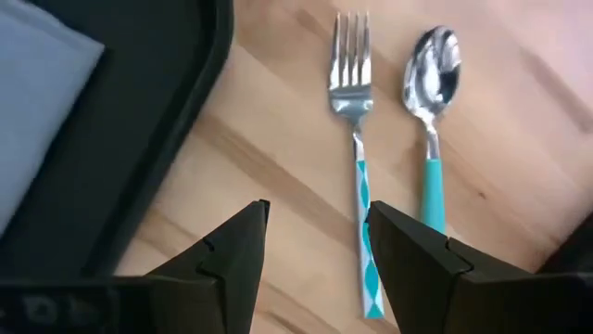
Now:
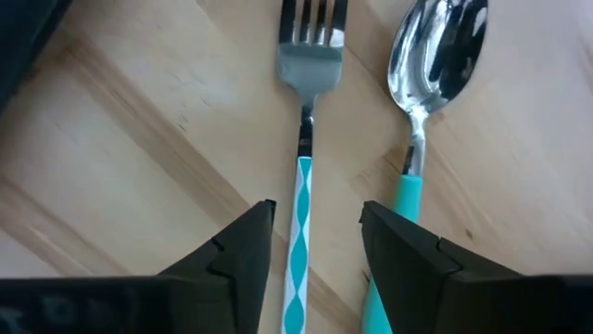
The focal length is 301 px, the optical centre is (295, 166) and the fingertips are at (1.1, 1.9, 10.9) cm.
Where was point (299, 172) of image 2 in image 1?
[357, 170]
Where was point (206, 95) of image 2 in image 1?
[286, 131]
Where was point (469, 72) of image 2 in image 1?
[457, 84]
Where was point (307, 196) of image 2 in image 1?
[366, 185]
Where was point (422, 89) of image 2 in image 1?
[428, 101]
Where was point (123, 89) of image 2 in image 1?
[234, 139]
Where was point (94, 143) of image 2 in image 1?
[218, 179]
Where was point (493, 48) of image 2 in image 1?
[468, 66]
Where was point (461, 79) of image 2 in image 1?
[453, 90]
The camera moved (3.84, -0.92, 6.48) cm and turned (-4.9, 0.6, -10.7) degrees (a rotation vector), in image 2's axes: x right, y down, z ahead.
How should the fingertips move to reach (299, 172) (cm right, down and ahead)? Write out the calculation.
Match in image 1: (357, 170)
Lens distortion: small
With the camera's turn undone = (357, 170) rotated by (4.9, -0.6, 10.7) degrees = (354, 156)
Shift in x = 354 − 299 = 55 px
Pixels from centre = 354 − 295 = 59 px
Depth = (focal length × move right − pixels from centre × move ahead) / shift = (301 × 3.84 − 59 × 6.48) / 55 = (1155.84 − 382.32) / 55 = 773.52 / 55 = 14.1 cm
Right of the camera = (x − centre x) × depth / focal length = (299 − 295) × 14.1 / 301 = 0.2 cm
Down from the camera = (y − centre y) × depth / focal length = (172 − 166) × 14.1 / 301 = 0.3 cm
Offset = (right, down, depth) − fingertips = (0.2, 0.3, 14.1) − (1.1, 1.9, 10.9) = (-0.9, -1.6, 3.2) cm
Would the fingertips close on that exact spot? no
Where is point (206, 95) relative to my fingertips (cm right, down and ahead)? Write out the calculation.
Match in image 1: (286, 131)
Lens distortion: small
With the camera's turn undone = (286, 131) rotated by (4.9, -0.6, 10.7) degrees = (292, 103)
Shift in x = 292 − 206 = 86 px
Pixels from centre = 292 − 295 = -3 px
Depth = (focal length × move right − pixels from centre × move ahead) / shift = (301 × 3.84 − (-3) × 6.48) / 86 = (1155.84 − (-19.44)) / 86 = 1175.28 / 86 = 13.7 cm
Right of the camera = (x − centre x) × depth / focal length = (206 − 295) × 13.7 / 301 = -4.1 cm
Down from the camera = (y − centre y) × depth / focal length = (95 − 166) × 13.7 / 301 = -3.2 cm
Offset = (right, down, depth) − fingertips = (-4.1, -3.2, 13.7) − (1.1, 1.9, 10.9) = (-5.2, -5.1, 2.8) cm
Would the fingertips close on that exact spot? no
